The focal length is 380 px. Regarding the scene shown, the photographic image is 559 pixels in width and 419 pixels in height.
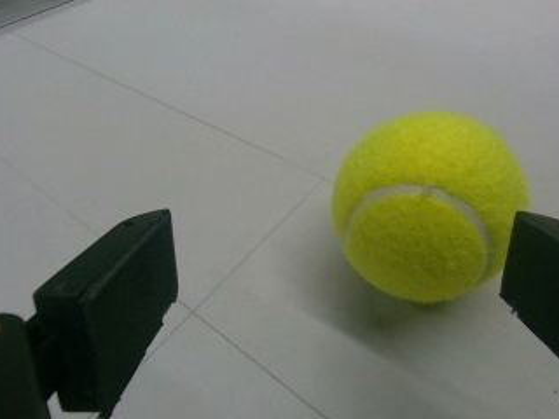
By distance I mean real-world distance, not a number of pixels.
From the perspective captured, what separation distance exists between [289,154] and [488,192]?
122mm

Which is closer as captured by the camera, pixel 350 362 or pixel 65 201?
pixel 350 362

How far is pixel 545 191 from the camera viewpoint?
177 mm

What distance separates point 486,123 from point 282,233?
14.0 centimetres

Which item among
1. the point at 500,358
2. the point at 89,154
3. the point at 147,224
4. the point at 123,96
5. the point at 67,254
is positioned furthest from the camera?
the point at 123,96

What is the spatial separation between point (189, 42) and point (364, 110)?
0.172m

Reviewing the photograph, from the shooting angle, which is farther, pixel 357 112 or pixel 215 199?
pixel 357 112

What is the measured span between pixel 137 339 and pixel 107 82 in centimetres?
26.1

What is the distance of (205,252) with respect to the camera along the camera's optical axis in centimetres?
17.6

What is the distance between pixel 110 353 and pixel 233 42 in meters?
0.293

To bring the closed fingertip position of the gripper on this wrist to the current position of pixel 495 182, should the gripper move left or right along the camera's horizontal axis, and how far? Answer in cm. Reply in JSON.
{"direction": "right", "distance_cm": 4.8}

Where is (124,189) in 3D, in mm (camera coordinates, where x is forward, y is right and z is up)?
(209, -83, 11)

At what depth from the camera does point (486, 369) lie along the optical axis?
0.420 ft

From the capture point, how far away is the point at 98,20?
0.370 m

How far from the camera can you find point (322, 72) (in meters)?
0.268

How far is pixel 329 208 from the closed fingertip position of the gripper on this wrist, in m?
0.074

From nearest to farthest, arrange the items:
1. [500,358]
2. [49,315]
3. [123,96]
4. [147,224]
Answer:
[49,315], [147,224], [500,358], [123,96]

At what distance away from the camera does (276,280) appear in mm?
162

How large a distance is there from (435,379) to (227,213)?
116 millimetres

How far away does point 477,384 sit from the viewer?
12.5cm

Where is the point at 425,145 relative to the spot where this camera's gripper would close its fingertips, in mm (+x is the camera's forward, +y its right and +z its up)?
(1, 28, 26)

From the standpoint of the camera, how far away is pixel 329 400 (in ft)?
0.420

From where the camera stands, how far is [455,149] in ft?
0.362

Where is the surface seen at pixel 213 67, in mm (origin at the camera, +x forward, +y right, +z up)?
(289, -49, 107)

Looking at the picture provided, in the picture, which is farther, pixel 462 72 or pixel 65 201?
pixel 462 72

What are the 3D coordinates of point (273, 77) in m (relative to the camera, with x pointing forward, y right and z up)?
(0.271, -0.004, 0.094)

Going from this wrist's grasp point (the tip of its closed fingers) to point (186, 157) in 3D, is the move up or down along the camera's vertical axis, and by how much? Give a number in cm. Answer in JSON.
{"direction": "up", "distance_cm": 3.6}
